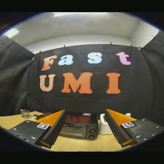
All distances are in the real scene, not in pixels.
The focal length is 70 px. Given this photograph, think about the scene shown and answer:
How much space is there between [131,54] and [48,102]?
145.0 cm

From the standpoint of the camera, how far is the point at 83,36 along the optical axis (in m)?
1.883

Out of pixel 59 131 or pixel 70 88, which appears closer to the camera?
pixel 59 131

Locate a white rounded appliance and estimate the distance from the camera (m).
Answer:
[104,127], 0.330 m

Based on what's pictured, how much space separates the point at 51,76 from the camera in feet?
3.196

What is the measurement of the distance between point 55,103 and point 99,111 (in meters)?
0.548

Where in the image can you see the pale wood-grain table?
(6, 121)

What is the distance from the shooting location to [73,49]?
104.5 centimetres

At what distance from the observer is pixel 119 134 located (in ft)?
0.186

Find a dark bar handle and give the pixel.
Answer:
(68, 125)

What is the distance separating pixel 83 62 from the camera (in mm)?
931

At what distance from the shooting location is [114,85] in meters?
0.781

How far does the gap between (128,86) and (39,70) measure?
1362mm

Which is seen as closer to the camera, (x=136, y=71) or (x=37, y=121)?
(x=37, y=121)

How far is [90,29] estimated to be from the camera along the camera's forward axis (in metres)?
1.694

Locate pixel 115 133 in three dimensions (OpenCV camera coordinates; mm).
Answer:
(46, 84, 70)

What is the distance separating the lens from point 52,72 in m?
0.988

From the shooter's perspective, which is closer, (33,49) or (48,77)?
(48,77)

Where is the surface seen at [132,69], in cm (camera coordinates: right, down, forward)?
(65.8, -19.3, 78.3)

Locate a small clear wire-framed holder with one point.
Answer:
(25, 113)

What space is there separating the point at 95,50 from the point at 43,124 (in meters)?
1.095
